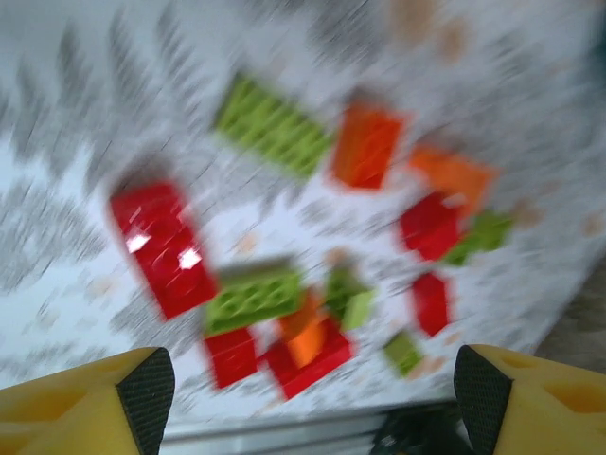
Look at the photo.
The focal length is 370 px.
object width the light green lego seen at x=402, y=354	2.8 cm.
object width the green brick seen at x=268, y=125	3.0 cm.
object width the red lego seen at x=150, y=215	2.7 cm.
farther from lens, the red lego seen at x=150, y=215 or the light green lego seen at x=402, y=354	The light green lego.
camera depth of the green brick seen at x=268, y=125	18.4 cm.
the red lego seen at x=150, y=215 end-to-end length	6.5 cm.
